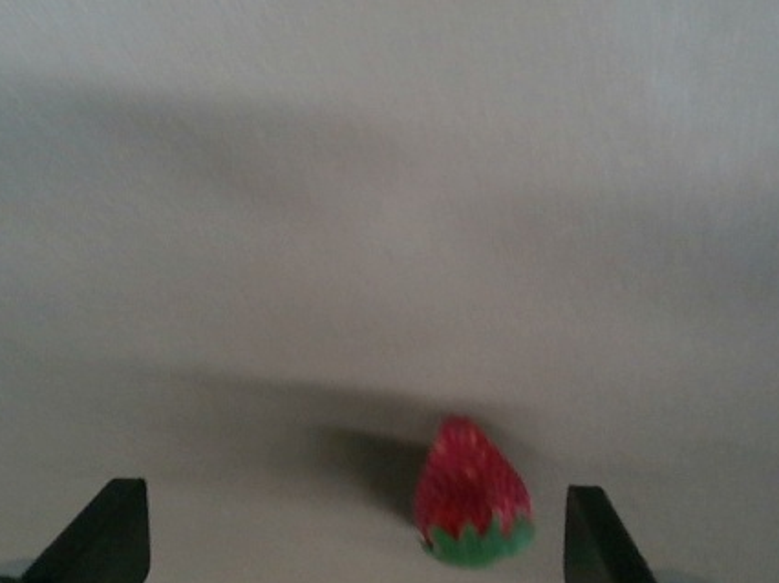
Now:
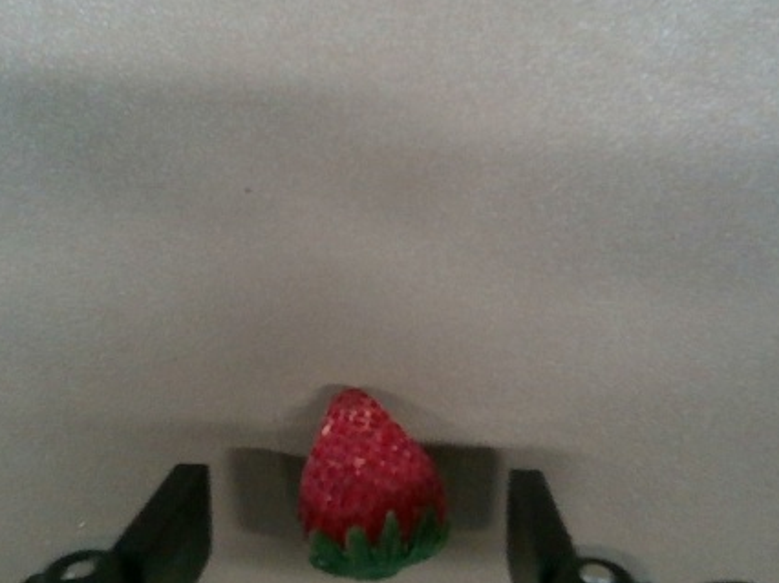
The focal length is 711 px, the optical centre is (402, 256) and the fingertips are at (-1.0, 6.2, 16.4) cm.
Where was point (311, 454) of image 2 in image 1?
[427, 462]
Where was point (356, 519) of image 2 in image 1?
[467, 518]
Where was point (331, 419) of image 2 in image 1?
[444, 439]
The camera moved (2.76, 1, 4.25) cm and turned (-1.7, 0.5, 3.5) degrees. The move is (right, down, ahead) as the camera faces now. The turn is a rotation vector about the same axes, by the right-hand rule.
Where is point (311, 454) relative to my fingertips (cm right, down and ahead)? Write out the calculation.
Match in image 1: (427, 462)
Lens distortion: small
Without the rotation = (427, 462) rotated by (1.7, -0.5, -3.5) degrees = (432, 438)
Parallax in x = 432 - 311 = 121 px
Pixels from centre = 432 - 402 = 30 px
Depth = (focal length * move right - pixels from centre * move ahead) / parallax = (711 * 2.76 - 30 * 4.25) / 121 = (1962.36 - 127.5) / 121 = 1834.86 / 121 = 15.2 cm
Right of the camera = (x - centre x) * depth / focal length = (311 - 402) * 15.2 / 711 = -1.9 cm
Down from the camera = (y - centre y) * depth / focal length = (454 - 256) * 15.2 / 711 = 4.2 cm
Offset = (right, down, depth) - fingertips = (-1.9, 4.2, 15.2) - (-1.0, 6.2, 16.4) = (-0.9, -2.0, -1.2) cm
Between the fingers? no
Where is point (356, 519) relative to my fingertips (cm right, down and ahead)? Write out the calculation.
Match in image 1: (467, 518)
Lens distortion: small
Without the rotation = (467, 518) rotated by (1.7, -0.5, -3.5) degrees = (475, 490)
Parallax in x = 475 - 356 = 119 px
Pixels from centre = 475 - 402 = 73 px
Depth = (focal length * move right - pixels from centre * move ahead) / parallax = (711 * 2.76 - 73 * 4.25) / 119 = (1962.36 - 310.25) / 119 = 1652.11 / 119 = 13.9 cm
Right of the camera = (x - centre x) * depth / focal length = (356 - 402) * 13.9 / 711 = -0.9 cm
Down from the camera = (y - centre y) * depth / focal length = (519 - 256) * 13.9 / 711 = 5.1 cm
Offset = (right, down, depth) - fingertips = (-0.9, 5.1, 13.9) - (-1.0, 6.2, 16.4) = (0.1, -1.1, -2.5) cm
Between the fingers? maybe
